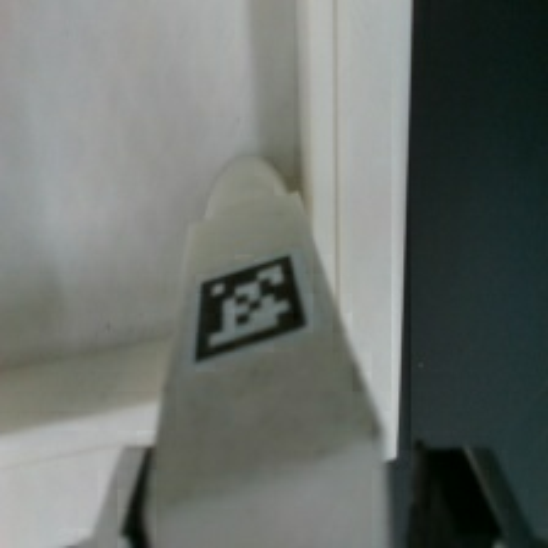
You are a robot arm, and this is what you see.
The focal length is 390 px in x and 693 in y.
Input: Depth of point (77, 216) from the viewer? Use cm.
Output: The camera is 13.0 cm from point (77, 216).
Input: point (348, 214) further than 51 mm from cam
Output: Yes
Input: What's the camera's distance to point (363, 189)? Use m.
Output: Looks like 0.111 m.
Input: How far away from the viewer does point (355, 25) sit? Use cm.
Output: About 10.2 cm.
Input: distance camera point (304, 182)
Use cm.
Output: 12.7 cm from the camera.
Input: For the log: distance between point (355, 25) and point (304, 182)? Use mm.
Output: Approximately 34 mm.
